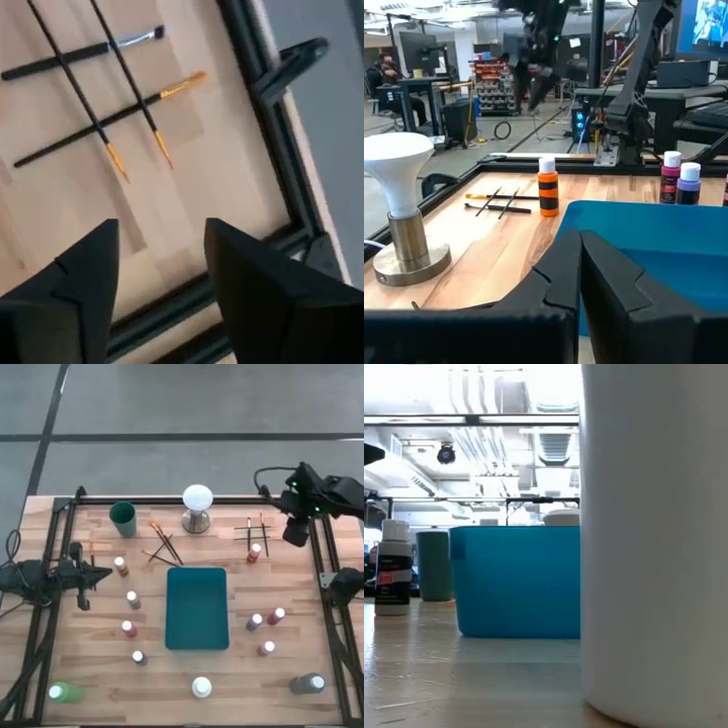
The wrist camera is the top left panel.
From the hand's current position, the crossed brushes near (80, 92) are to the left.
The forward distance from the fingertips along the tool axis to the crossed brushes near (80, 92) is 16.7 cm.
